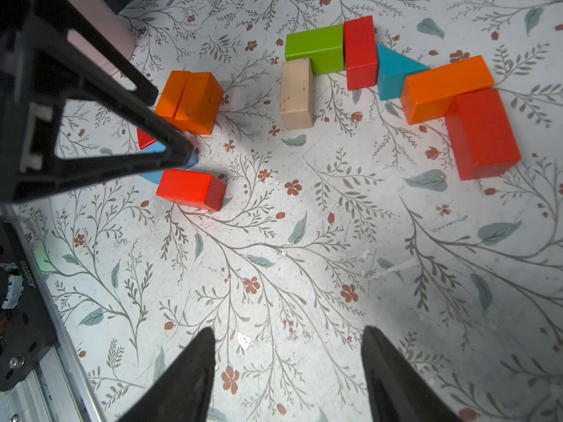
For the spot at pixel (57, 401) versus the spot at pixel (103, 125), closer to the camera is the spot at pixel (57, 401).
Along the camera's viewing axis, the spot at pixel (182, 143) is 15.0 cm out.
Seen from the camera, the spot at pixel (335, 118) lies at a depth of 24.3 cm.
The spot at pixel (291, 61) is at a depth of 24.2 cm.
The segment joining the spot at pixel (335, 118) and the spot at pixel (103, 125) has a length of 32.2 cm.
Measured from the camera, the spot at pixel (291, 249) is 22.1 cm away.
